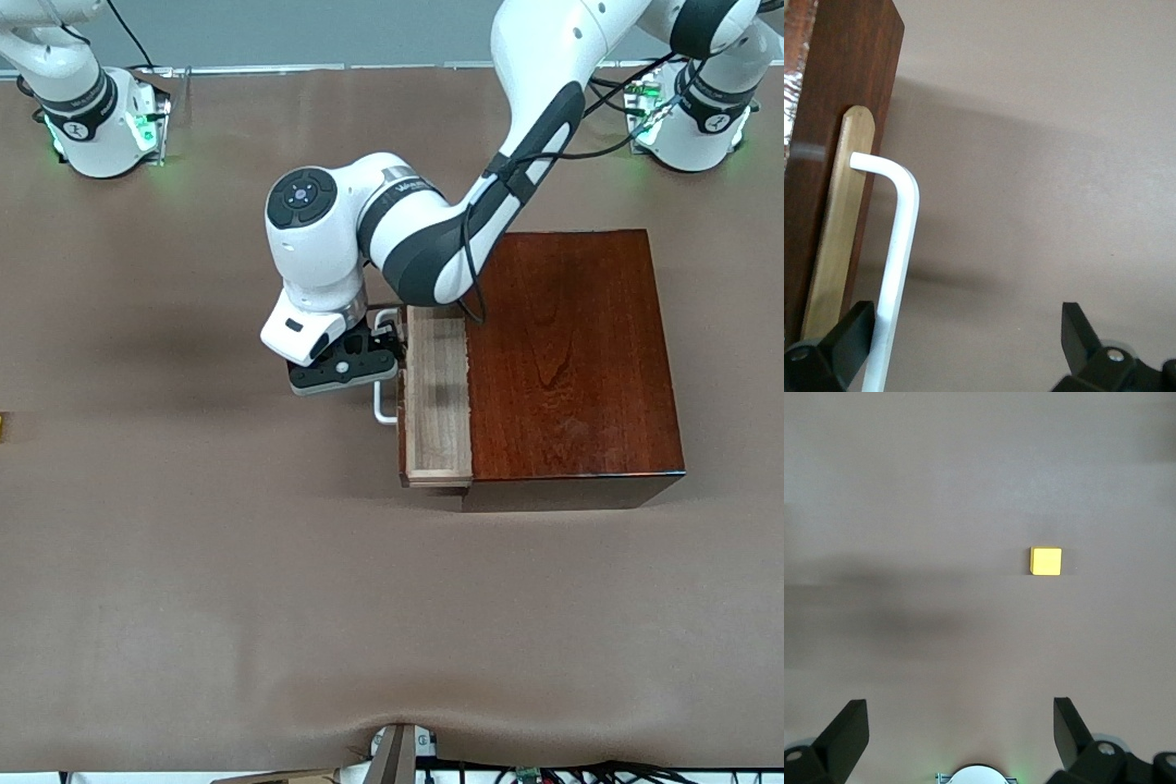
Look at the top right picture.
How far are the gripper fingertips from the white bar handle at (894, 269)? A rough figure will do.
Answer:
approx. 2in
